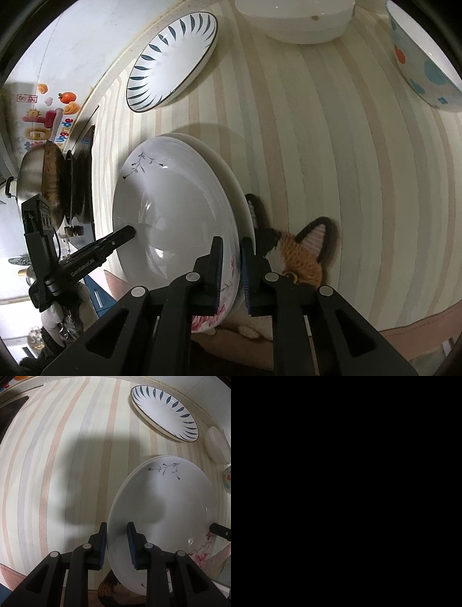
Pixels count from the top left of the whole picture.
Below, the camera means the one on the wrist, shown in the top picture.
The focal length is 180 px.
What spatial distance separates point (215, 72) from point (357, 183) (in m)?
0.187

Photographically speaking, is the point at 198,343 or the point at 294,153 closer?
the point at 294,153

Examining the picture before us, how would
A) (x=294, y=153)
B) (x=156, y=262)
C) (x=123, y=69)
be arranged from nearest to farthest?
(x=294, y=153) → (x=156, y=262) → (x=123, y=69)

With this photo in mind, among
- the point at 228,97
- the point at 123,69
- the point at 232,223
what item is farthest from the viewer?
the point at 123,69

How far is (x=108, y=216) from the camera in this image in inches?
12.36

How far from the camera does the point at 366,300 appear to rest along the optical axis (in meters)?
0.108

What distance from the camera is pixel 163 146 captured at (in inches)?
5.83

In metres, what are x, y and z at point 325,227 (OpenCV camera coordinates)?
(0.077, 0.025, 0.130)

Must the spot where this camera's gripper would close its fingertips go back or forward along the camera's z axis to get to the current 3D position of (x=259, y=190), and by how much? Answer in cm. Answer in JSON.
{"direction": "forward", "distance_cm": 2.8}

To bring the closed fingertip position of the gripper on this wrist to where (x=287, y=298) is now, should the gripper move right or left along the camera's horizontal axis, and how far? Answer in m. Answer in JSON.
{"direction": "right", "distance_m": 0.021}

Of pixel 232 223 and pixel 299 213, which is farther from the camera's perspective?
pixel 299 213

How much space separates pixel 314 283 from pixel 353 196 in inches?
3.21

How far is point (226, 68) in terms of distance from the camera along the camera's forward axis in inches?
6.48

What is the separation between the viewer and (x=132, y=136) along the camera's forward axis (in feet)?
0.839

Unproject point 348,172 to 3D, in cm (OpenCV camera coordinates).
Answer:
(9.4, -1.9, 11.9)

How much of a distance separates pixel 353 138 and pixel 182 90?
0.188 meters

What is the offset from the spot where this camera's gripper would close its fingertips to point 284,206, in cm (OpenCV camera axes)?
(4.4, -2.8, 1.8)

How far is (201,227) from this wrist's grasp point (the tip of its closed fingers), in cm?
4.2

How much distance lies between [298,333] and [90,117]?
688 millimetres

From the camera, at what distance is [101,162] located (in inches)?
13.11

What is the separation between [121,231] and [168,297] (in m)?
0.170

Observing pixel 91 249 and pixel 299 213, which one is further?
pixel 91 249

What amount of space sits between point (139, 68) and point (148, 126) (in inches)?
5.21

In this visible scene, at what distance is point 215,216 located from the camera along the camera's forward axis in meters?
0.147

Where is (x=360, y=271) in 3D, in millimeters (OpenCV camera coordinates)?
(112, 64, 114)

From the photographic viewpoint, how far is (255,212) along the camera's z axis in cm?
16.0

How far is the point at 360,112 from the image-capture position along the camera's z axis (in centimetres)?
10.8
